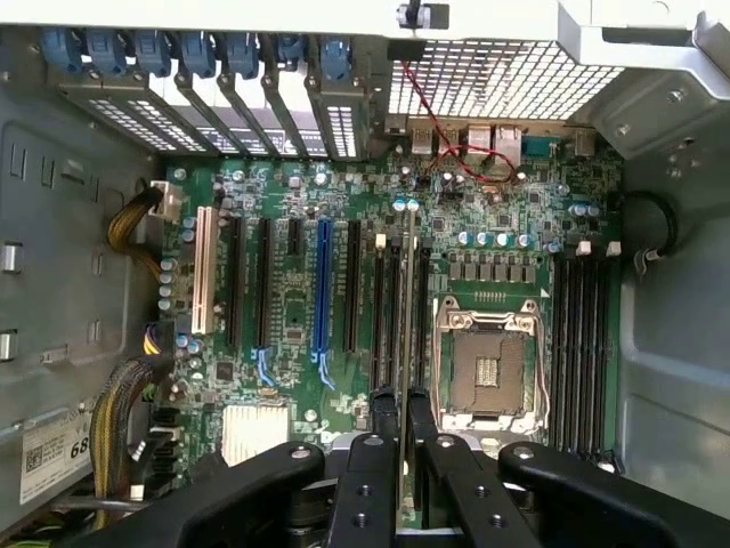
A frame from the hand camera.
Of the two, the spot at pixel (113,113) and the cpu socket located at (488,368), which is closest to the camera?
The spot at pixel (113,113).
